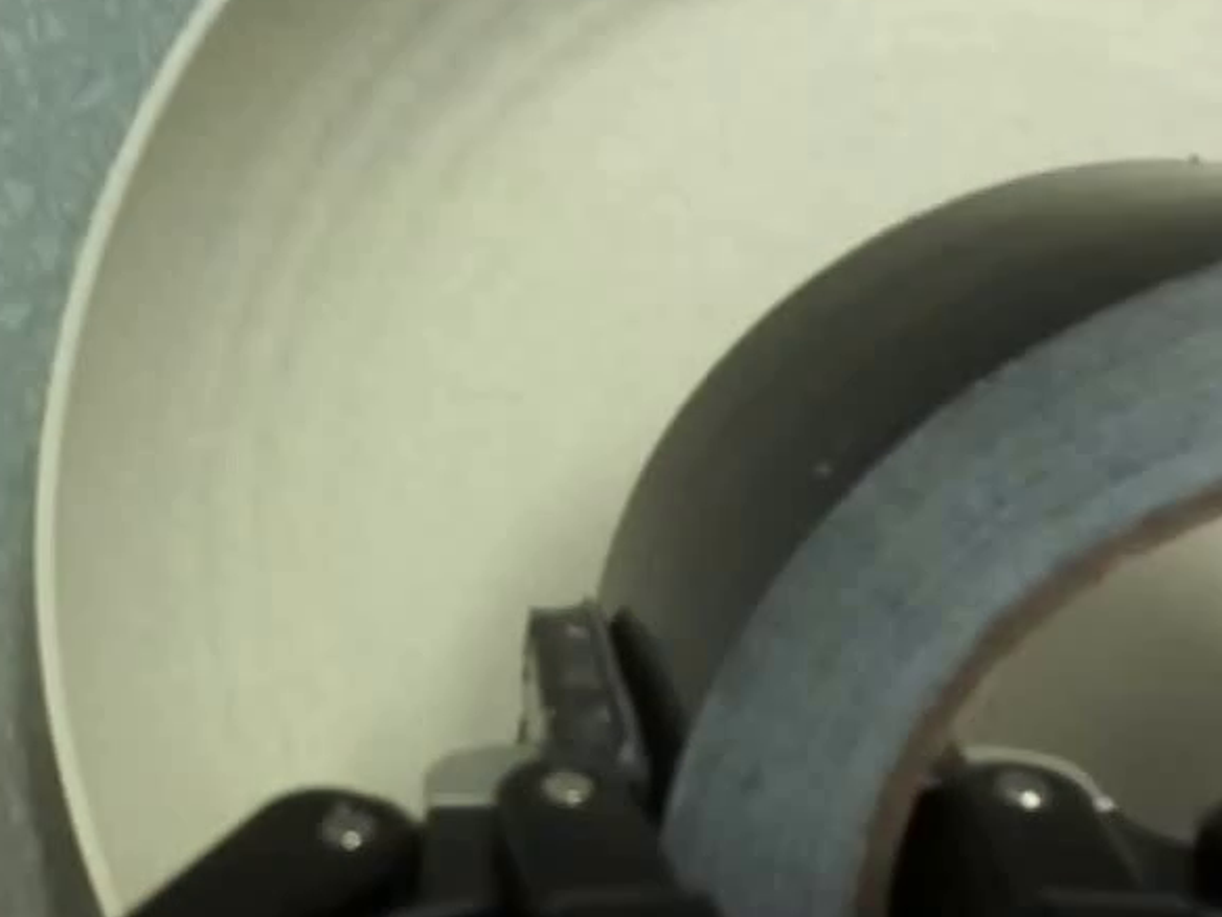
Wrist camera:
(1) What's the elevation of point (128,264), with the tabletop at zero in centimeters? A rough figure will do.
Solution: 3 cm
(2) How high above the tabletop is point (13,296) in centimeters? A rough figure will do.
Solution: 0 cm
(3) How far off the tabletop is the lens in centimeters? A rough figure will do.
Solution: 23 cm
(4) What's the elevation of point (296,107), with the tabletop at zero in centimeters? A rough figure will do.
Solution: 2 cm
